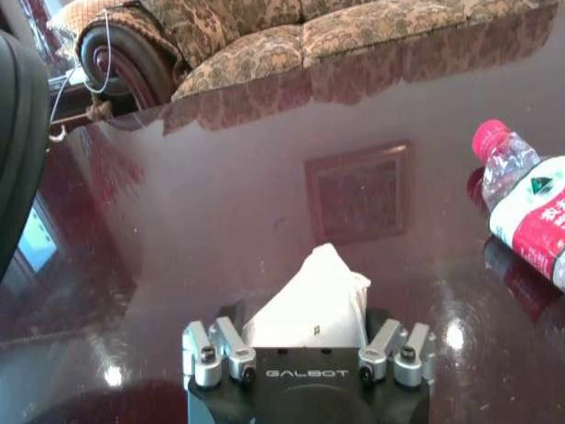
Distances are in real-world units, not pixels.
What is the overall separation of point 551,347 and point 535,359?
0.01 m

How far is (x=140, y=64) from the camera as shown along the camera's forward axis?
1128mm

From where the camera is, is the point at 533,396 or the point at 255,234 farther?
the point at 255,234

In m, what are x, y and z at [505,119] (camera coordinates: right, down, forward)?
(0.292, -0.091, 0.386)

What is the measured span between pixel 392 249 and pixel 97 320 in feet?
0.96

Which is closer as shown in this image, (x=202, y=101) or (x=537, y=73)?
(x=537, y=73)

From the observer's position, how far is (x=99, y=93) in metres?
1.18

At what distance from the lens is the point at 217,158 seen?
494mm

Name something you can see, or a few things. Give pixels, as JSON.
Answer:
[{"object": "crumpled white paper", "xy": [313, 298]}]

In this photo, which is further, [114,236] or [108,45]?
[108,45]

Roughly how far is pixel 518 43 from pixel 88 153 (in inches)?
34.74

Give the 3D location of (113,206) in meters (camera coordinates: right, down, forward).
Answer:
(-0.261, -0.006, 0.456)

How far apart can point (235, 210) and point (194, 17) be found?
1.11 metres

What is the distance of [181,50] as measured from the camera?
1.20 metres

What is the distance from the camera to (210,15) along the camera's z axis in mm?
1356

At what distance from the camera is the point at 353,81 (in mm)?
605

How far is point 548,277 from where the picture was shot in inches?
8.29

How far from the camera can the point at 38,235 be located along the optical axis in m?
0.44
